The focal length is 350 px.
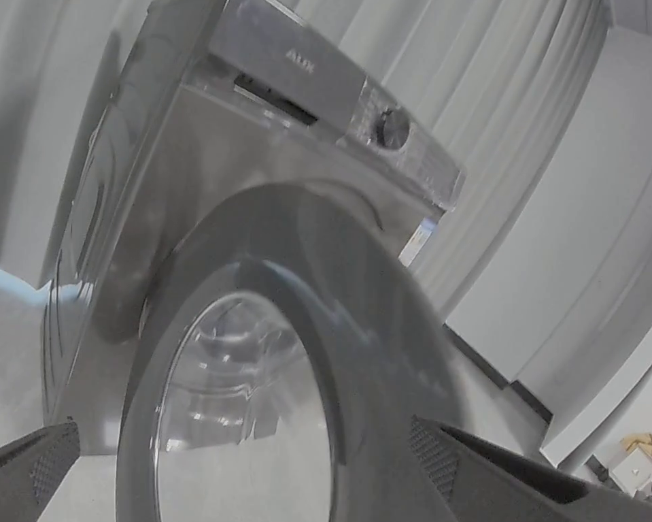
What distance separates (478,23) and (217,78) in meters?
1.425

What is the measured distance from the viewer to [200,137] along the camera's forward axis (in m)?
0.343

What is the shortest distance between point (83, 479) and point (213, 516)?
0.932 feet

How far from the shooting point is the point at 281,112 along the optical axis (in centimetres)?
38.0

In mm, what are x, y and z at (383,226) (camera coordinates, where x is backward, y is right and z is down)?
(-622, 100, -58)

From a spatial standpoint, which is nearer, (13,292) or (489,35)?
(13,292)

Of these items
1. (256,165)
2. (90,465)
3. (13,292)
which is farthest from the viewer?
(13,292)

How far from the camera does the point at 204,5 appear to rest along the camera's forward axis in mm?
295

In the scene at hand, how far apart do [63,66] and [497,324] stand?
2.991m

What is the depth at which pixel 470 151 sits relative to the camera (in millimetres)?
1731

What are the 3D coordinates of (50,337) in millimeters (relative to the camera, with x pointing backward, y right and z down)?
(-568, -552, 167)

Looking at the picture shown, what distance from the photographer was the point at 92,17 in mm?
537

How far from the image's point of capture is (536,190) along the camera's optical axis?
255.6 centimetres

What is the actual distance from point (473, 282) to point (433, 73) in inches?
75.84

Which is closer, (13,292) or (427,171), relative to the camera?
(427,171)

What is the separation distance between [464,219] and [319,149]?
6.182 feet

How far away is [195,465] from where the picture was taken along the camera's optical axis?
0.706 m

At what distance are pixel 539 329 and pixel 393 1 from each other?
243.9cm

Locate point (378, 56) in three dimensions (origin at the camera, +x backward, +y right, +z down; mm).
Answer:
(-1072, 197, -661)

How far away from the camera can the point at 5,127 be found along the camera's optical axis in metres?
0.528

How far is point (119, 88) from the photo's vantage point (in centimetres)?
49.7

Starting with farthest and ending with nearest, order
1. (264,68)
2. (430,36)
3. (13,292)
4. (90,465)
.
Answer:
(430,36)
(13,292)
(90,465)
(264,68)

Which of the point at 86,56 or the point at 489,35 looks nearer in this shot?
the point at 86,56
